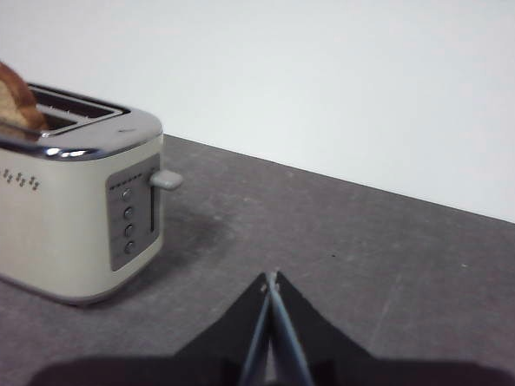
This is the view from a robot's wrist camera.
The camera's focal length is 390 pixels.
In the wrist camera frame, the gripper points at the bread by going up.
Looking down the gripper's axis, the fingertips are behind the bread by 0.260 metres.
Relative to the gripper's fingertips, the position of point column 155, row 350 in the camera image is lower.
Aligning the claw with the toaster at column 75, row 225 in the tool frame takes 0.176 metres left and 0.071 metres down.
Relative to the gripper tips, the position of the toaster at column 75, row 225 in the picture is higher.
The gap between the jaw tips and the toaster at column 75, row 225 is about 0.291 metres.
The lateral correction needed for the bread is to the left.
